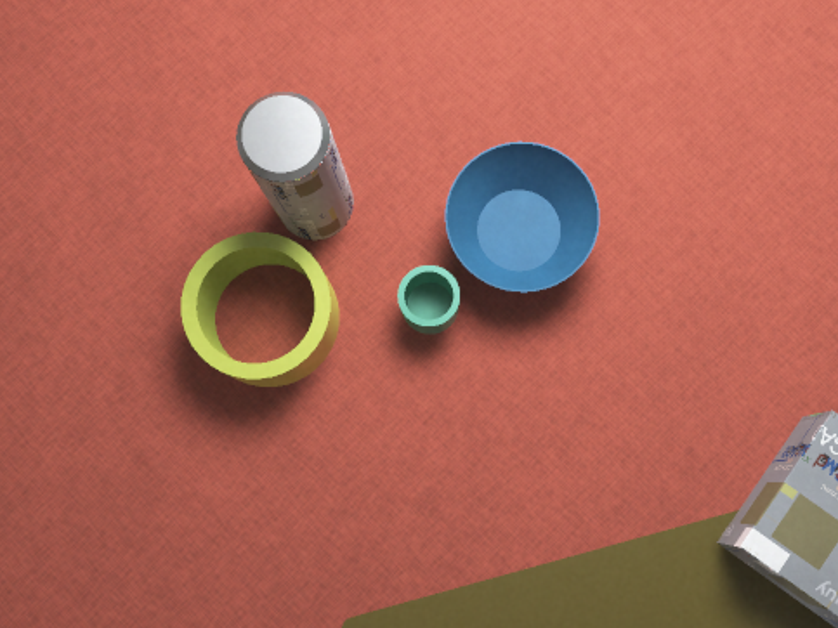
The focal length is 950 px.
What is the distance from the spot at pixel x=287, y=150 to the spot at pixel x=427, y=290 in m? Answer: 0.159
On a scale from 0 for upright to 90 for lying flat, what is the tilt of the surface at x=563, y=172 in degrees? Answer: 29
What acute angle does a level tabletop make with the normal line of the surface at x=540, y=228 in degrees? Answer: 90
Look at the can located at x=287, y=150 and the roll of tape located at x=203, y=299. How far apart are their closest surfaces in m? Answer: 0.012
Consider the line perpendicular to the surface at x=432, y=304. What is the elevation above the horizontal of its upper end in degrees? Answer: 90
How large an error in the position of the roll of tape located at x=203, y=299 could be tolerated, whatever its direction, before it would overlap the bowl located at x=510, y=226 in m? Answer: 0.083
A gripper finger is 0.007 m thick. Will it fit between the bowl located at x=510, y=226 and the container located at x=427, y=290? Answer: Yes
